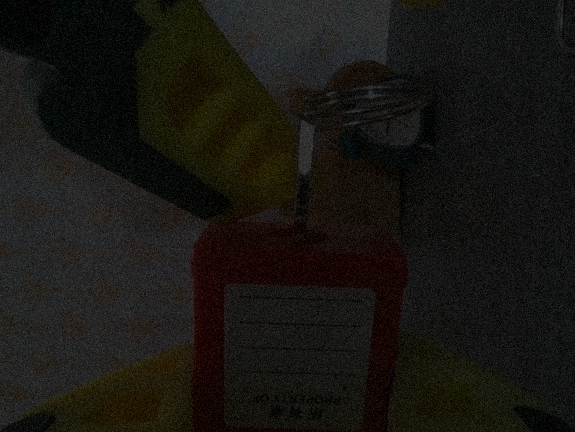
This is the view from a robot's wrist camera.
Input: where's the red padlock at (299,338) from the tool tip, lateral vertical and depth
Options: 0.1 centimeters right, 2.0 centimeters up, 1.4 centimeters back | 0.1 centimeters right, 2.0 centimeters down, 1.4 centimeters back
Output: 0.1 centimeters right, 2.0 centimeters up, 1.4 centimeters back
